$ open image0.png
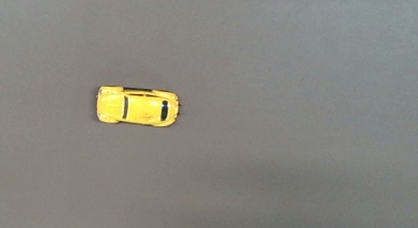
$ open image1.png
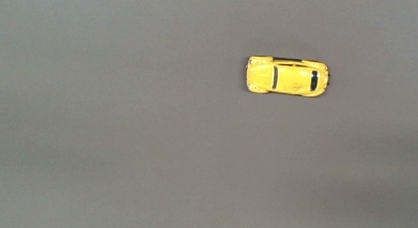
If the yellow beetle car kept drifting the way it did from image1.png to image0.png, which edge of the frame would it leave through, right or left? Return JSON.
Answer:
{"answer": "left"}
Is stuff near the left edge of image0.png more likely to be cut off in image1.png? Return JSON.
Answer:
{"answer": "no"}
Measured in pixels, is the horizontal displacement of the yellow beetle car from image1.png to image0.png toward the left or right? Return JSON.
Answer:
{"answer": "left"}
